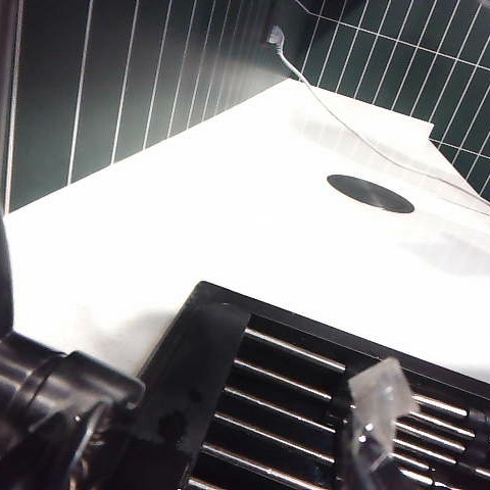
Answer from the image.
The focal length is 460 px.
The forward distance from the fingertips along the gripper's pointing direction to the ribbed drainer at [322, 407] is 20.8cm.
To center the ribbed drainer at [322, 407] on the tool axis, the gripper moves 6.8cm right and 22.5cm down.
